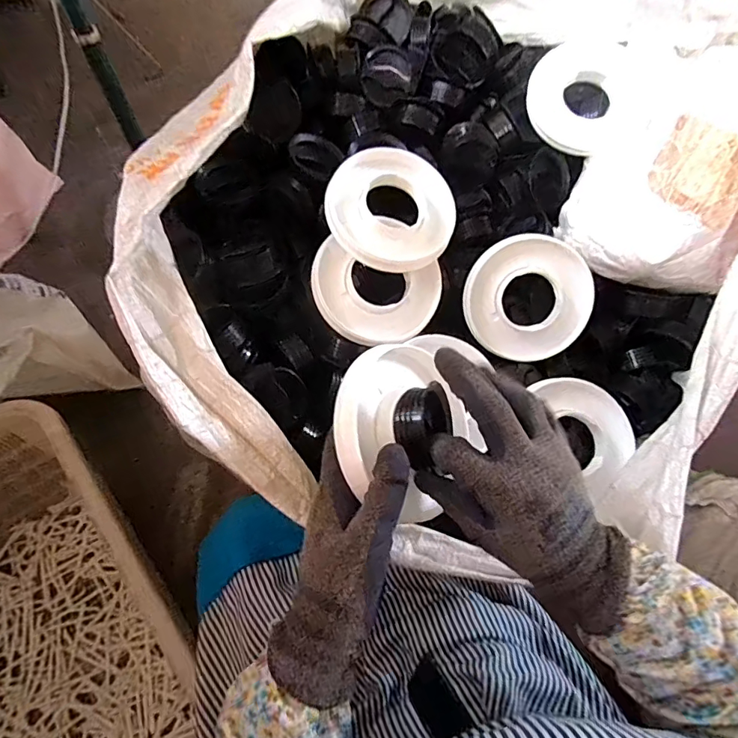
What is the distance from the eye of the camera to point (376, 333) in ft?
1.570

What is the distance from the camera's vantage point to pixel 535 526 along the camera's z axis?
290mm

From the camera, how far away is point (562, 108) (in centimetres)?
53.2

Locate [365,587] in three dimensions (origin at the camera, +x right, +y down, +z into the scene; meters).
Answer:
(-0.002, 0.132, 0.289)

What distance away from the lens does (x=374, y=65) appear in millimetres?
525

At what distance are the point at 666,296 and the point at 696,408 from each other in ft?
0.538

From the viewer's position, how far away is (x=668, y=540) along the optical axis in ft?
1.174

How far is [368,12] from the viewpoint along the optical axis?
1.940 feet

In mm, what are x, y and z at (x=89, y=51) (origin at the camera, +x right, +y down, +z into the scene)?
(-478, -543, 817)

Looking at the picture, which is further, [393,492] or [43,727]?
[43,727]

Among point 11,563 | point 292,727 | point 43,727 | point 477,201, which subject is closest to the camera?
point 292,727

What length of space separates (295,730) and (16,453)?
2.272 feet

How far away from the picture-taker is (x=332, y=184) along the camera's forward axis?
48.2 centimetres

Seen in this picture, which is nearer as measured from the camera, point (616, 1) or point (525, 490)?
point (525, 490)

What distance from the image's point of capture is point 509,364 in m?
0.515

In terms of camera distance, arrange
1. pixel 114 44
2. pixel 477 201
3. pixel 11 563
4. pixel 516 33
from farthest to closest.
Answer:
pixel 114 44 > pixel 11 563 > pixel 516 33 > pixel 477 201

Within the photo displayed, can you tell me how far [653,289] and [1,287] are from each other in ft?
2.881

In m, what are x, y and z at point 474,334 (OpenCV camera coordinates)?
(0.113, -0.037, 0.513)

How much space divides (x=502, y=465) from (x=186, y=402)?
251 millimetres

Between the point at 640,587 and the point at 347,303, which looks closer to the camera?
the point at 640,587

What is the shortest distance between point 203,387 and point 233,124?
0.800ft

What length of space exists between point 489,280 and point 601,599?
0.315 m

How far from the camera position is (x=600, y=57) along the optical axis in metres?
0.538
